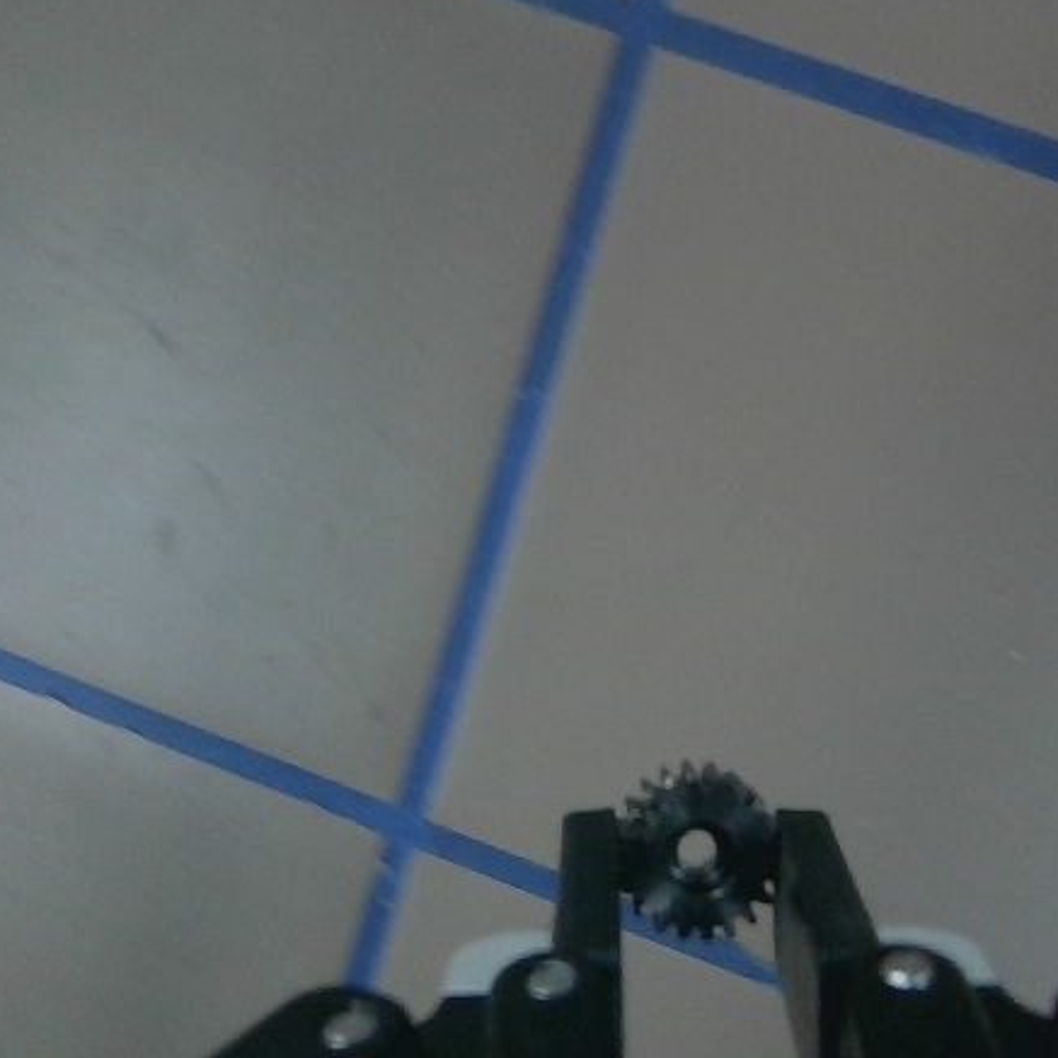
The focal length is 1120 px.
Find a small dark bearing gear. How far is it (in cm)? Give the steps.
Pixel: (696, 838)
Edge pixels: (697, 771), (697, 930)
Size in the image = 930 − 771 = 159 px
Actual size ≈ 2.0 cm
Depth = focal length × actual size ÷ size in the image = 1120 × 2.0 ÷ 159 = 14.1 cm
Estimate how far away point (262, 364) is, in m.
0.325
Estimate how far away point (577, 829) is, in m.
0.152
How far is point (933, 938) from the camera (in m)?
0.325
